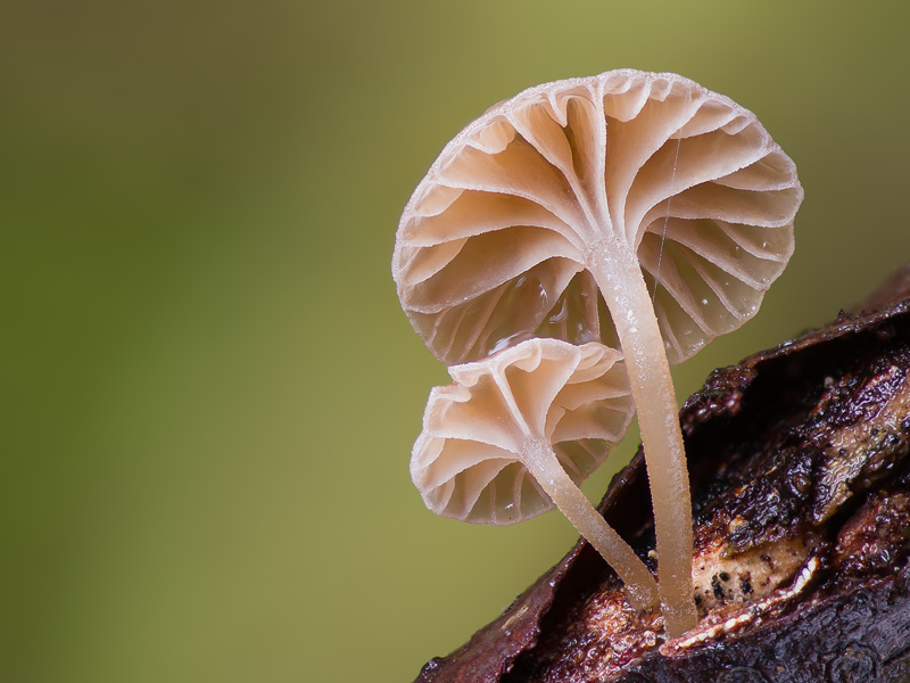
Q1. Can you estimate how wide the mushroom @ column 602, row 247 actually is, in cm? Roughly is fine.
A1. 1 centimeter

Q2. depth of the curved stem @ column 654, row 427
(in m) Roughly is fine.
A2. 0.03 meters

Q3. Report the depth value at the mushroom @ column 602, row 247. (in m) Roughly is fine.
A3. 0.03 meters

